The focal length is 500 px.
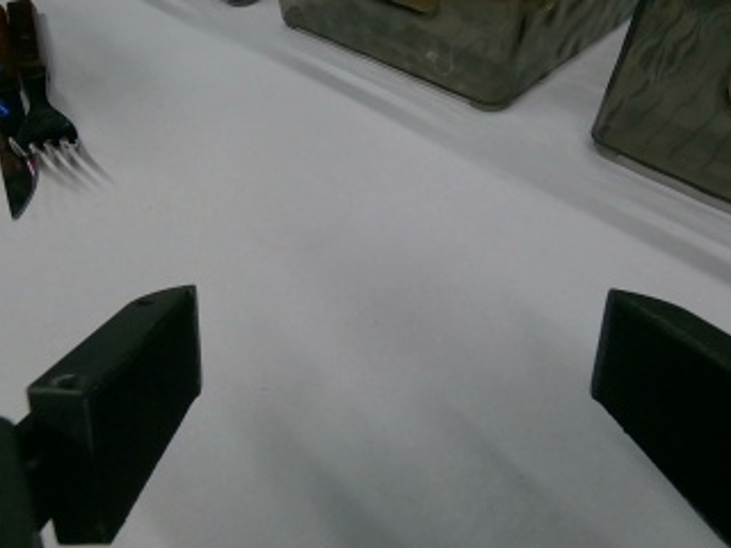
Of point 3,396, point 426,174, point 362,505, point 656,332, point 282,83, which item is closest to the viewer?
point 656,332

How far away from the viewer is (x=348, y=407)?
0.440ft

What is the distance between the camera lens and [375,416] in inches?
5.19

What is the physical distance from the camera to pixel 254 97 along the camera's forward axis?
235 millimetres

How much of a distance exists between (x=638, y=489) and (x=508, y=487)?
1.17 inches

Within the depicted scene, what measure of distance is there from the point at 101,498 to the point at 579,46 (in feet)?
0.845

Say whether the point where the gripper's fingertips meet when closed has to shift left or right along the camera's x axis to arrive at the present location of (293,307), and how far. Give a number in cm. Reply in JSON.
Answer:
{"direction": "left", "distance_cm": 2.7}

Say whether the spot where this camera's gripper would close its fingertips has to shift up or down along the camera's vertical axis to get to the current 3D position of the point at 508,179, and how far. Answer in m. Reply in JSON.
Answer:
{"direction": "up", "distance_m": 0.042}

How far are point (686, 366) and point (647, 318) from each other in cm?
1.0

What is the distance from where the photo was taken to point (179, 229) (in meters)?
0.181

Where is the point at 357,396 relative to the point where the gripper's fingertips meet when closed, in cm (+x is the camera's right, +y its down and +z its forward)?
(-0.7, 2.7, 2.3)

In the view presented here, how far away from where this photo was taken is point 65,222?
18.7cm

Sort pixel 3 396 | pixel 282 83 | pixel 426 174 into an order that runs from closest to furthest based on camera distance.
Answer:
pixel 3 396
pixel 426 174
pixel 282 83

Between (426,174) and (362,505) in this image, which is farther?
(426,174)

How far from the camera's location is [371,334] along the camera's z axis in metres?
0.148

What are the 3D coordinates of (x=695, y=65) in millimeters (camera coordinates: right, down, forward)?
(101, -64, 154)

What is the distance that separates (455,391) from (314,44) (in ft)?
0.680

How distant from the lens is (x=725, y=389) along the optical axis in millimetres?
69

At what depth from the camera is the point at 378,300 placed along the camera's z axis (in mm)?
156

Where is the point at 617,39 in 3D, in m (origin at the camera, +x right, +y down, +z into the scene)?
(0.124, -0.115, 0.247)

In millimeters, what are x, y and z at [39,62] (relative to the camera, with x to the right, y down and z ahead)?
(-173, -112, 255)

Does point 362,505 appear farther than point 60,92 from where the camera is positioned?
No

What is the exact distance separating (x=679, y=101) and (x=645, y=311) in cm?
11.5

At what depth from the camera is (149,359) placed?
0.073 metres

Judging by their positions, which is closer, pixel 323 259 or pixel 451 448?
pixel 451 448

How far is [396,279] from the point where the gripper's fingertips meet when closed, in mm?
48

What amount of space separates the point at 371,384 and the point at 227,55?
0.683ft
